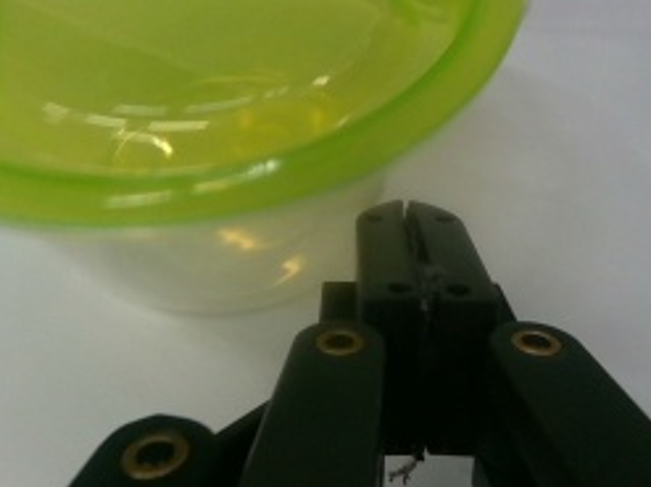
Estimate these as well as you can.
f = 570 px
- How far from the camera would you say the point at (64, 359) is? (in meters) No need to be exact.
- approximately 0.13m
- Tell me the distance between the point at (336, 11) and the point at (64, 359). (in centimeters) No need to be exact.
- approximately 13cm
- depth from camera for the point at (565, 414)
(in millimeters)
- approximately 60mm
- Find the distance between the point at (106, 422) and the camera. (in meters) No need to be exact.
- approximately 0.12m
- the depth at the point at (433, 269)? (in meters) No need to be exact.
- approximately 0.08m
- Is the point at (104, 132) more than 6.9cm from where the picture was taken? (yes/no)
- yes
